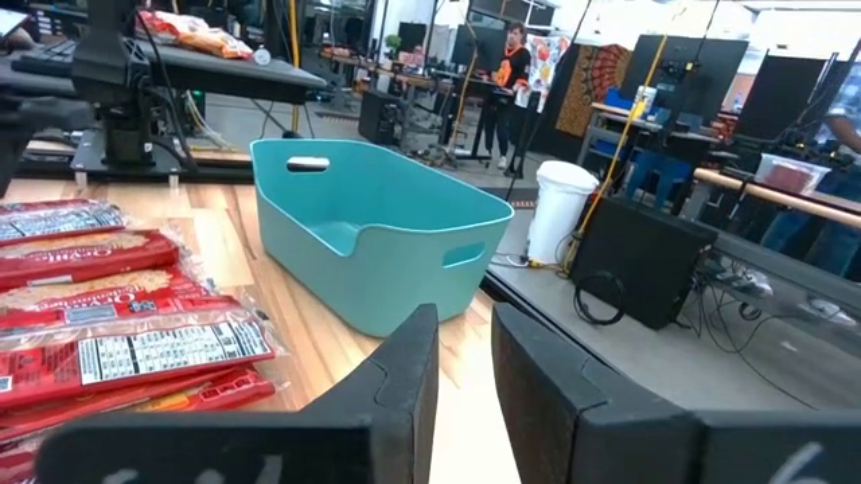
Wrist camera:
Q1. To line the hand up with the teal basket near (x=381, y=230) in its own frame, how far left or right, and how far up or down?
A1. Move 4.8 centimetres to the left and 5.7 centimetres down.

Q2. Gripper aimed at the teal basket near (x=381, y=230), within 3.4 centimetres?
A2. no

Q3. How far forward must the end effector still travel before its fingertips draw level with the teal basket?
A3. Around 23.4 centimetres to go.

